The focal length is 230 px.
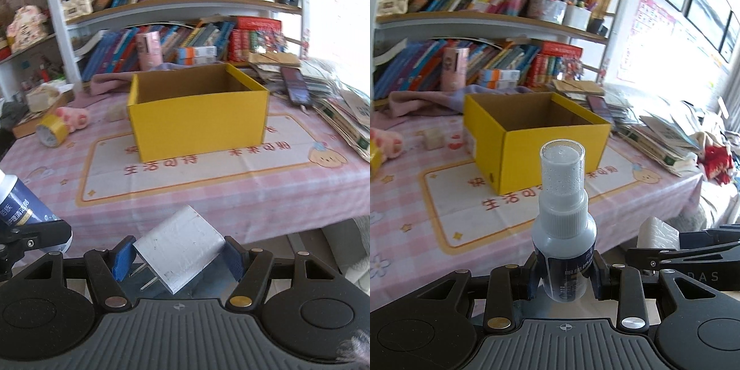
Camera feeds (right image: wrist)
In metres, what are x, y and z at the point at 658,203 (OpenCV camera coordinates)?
(0.265, 0.046, 0.544)

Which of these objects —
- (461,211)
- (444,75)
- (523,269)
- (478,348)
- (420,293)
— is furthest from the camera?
(444,75)

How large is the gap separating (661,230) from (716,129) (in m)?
2.841

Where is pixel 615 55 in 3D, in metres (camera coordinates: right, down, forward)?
(0.381, -0.856, 1.288)

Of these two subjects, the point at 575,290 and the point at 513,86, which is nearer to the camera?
the point at 575,290

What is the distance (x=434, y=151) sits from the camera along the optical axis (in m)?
0.450

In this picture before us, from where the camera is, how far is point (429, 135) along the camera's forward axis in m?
0.446

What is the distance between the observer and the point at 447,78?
626 mm

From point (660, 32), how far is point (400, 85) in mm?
1712

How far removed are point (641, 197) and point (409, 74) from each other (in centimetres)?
79.8

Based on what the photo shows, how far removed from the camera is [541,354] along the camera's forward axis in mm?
45

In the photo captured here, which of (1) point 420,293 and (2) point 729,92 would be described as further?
(2) point 729,92

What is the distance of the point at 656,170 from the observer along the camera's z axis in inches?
23.39

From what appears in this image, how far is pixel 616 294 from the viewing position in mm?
90

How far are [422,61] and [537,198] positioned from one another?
2.104 ft

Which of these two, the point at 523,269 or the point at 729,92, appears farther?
the point at 729,92

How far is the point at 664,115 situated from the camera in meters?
1.498

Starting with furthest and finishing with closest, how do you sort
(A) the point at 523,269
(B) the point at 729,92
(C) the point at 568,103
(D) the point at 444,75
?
(B) the point at 729,92 > (D) the point at 444,75 > (C) the point at 568,103 > (A) the point at 523,269

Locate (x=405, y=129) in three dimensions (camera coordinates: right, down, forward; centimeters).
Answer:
(-40.3, -15.6, 51.0)

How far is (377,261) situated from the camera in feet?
0.730

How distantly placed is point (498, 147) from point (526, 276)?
0.271 metres

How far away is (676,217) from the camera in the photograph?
2.639 feet

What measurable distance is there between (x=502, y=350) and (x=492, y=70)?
833 millimetres
